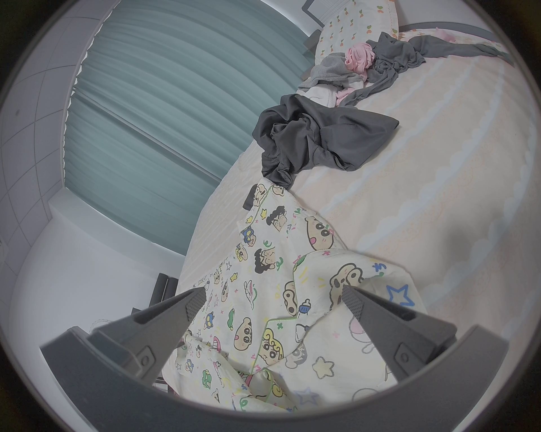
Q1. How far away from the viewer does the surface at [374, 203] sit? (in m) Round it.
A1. 0.15 metres

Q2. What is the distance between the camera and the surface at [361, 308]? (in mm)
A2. 66 millimetres

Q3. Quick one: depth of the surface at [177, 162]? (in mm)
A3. 1342 millimetres

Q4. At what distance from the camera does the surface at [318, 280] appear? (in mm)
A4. 141 millimetres

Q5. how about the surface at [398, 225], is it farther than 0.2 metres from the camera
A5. no

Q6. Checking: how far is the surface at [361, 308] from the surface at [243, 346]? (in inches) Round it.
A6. 8 inches

